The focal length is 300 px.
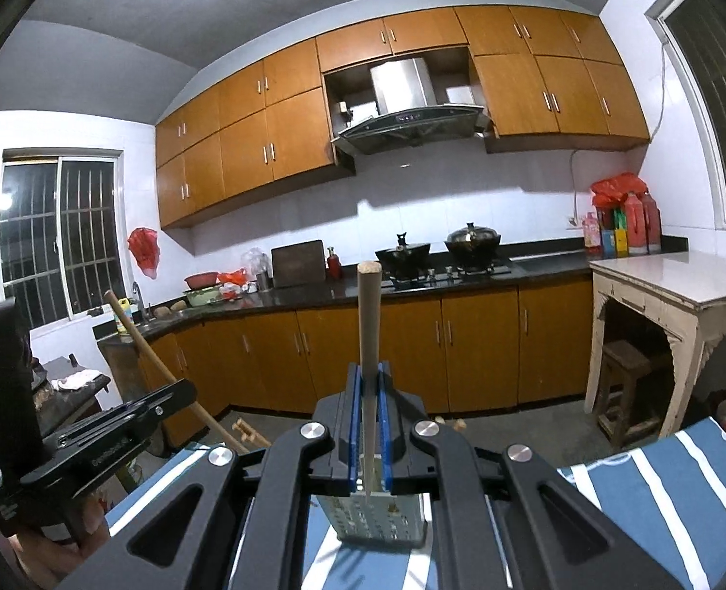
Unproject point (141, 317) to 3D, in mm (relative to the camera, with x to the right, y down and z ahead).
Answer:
(-1656, 162, 1785)

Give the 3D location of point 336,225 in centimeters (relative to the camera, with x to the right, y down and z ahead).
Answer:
(-18.6, -48.0, 204.4)

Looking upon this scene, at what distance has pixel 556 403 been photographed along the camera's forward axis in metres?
1.351

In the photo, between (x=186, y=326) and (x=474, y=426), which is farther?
(x=186, y=326)

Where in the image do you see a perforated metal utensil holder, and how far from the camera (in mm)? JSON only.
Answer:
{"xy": [380, 522], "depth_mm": 297}

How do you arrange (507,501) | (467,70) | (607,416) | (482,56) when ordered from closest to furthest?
(507,501) < (607,416) < (482,56) < (467,70)

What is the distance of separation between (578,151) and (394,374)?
1.897 meters

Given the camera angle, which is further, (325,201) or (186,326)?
(325,201)

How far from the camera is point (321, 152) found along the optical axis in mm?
1584

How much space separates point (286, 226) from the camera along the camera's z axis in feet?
7.066

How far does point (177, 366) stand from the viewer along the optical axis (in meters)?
1.572

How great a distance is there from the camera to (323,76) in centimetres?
147.5

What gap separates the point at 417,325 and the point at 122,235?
2250mm

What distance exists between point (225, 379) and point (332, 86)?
2.118 metres

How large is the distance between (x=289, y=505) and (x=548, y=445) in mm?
1515

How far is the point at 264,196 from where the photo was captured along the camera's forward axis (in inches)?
80.70

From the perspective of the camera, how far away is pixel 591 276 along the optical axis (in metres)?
1.134

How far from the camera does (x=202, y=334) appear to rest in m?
1.824
